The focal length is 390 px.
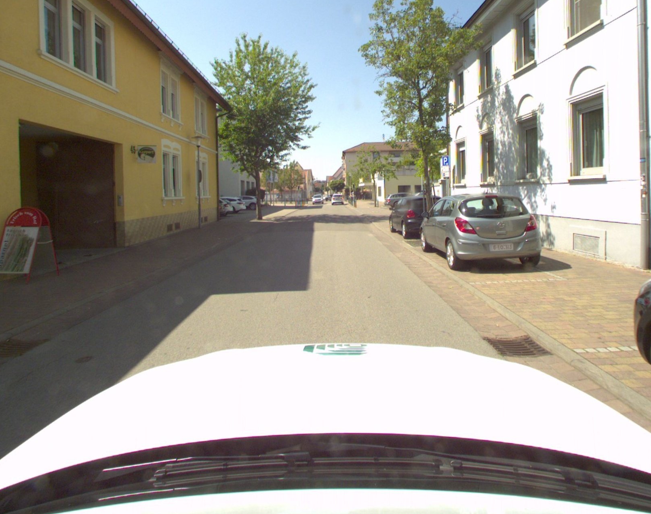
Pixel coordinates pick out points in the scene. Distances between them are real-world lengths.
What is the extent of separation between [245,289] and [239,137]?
19.6 m

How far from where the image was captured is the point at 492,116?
12.4 m

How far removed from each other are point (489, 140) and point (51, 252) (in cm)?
1292

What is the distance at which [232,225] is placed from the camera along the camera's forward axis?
22.0 metres

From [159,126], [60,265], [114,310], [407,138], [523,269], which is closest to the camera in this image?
[114,310]

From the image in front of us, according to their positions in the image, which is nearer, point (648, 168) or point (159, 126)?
point (648, 168)

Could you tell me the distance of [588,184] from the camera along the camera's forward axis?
27.7 ft

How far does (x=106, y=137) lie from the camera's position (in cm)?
1125

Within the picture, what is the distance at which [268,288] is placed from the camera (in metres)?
7.29

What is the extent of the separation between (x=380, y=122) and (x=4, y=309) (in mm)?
10850

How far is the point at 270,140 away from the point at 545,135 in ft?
56.4

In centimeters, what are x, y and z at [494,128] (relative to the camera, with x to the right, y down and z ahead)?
(572, -429, 1265)

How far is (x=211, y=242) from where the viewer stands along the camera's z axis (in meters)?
15.0

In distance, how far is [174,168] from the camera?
56.8 ft

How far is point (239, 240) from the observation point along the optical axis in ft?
51.3

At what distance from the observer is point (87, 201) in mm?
12425

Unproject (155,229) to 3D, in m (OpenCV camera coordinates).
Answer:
(-6.42, -1.09, 14.86)

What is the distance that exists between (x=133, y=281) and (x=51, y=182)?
622 centimetres

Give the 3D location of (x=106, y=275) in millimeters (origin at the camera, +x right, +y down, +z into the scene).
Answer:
(-5173, 404, 9502)

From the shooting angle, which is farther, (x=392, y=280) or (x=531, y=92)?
(x=531, y=92)

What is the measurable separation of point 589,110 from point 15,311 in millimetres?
12134

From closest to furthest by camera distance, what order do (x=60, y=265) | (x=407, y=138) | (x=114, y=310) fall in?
(x=114, y=310) → (x=60, y=265) → (x=407, y=138)

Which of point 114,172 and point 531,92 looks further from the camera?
point 114,172
